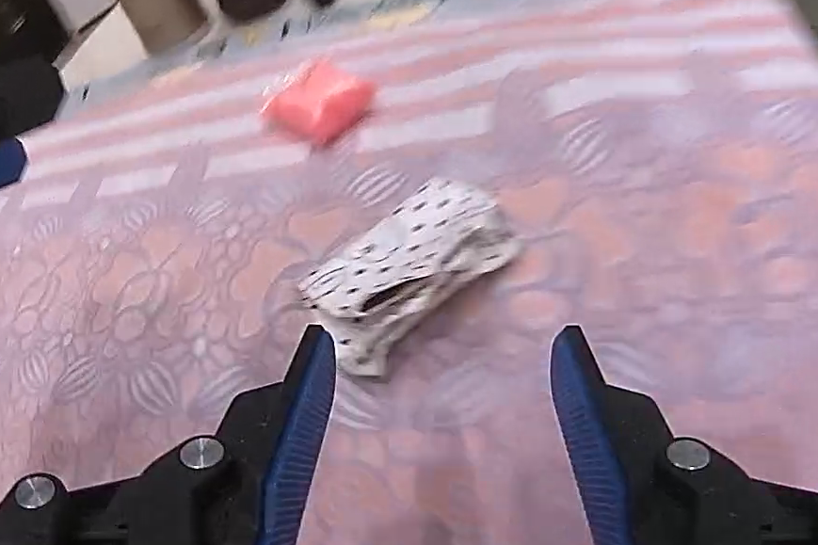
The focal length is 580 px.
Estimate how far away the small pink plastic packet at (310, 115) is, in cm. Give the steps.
True size ~ 4.8 cm
Endpoints: (297, 142), (336, 66)
Apparent size = sqrt((336 - 297)**2 + (142 - 66)**2) = 85 px
Depth = focal length * true size / apparent size = 580 * 4.8 / 85 = 32.8 cm
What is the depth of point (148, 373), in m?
0.234
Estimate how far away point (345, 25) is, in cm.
40.9
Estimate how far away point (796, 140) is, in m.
0.224
